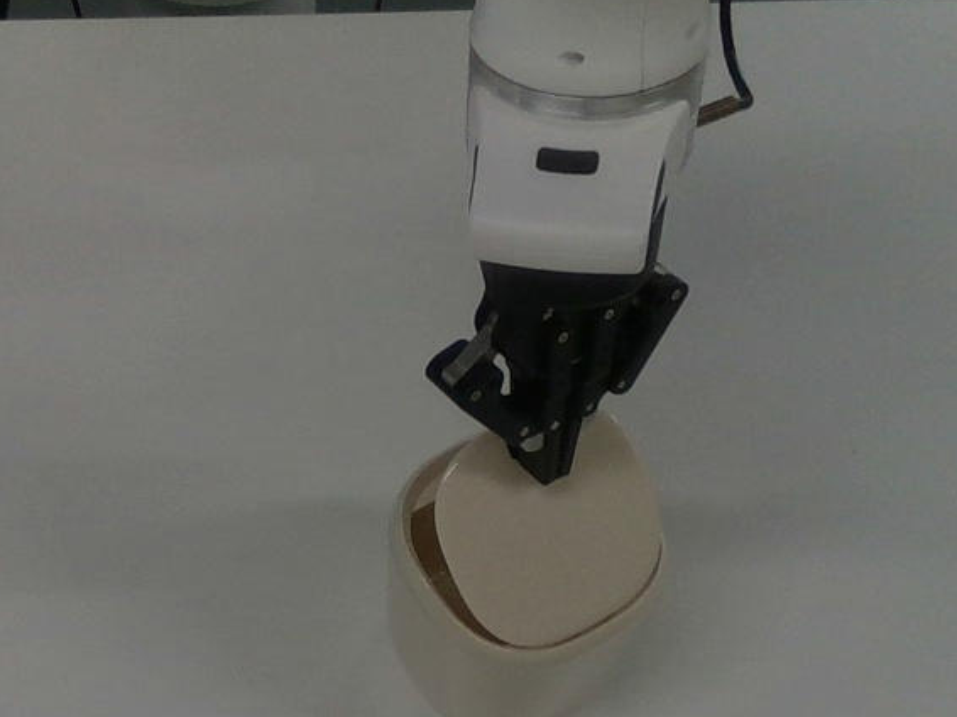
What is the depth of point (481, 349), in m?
0.64
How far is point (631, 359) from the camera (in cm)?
68.9
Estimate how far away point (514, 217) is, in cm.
52.4
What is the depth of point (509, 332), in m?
0.63
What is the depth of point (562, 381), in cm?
66.2
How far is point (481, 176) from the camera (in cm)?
53.2
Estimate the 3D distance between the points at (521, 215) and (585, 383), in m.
0.16
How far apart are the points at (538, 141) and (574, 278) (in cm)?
7.5
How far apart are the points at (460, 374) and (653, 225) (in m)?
0.10
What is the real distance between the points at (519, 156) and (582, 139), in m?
0.02
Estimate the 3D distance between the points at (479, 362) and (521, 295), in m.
0.04
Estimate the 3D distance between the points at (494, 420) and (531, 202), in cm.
15.1
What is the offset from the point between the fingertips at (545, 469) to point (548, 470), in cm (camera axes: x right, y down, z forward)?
-0.1, 0.2, -1.7
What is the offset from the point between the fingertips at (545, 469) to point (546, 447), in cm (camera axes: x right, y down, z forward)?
-0.3, -0.8, -2.7
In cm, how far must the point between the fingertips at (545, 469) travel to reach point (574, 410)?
4.6
